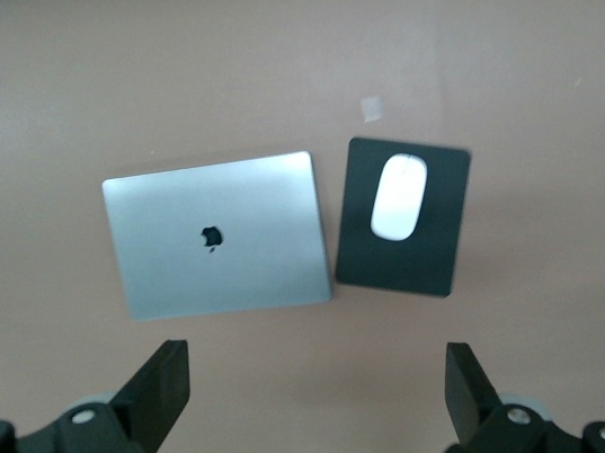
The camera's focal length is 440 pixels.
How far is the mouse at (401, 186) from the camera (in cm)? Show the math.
Physical size ≈ 11.8 cm
Edges: (389, 239), (409, 154)
Apparent size = √((409 − 389)² + (239 − 154)²) = 87 px
Depth = focal length × physical size ÷ apparent size = 440 × 11.8 ÷ 87 = 59.7 cm
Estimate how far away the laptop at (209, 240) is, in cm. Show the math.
Physical size ≈ 29.8 cm
Edges: (116, 254), (320, 225)
Apparent size = √((320 − 116)² + (254 − 225)²) = 206 px
Depth = focal length × physical size ÷ apparent size = 440 × 29.8 ÷ 206 = 63.7 cm
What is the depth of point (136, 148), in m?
0.61
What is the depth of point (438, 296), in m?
0.61
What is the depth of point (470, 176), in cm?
57.9
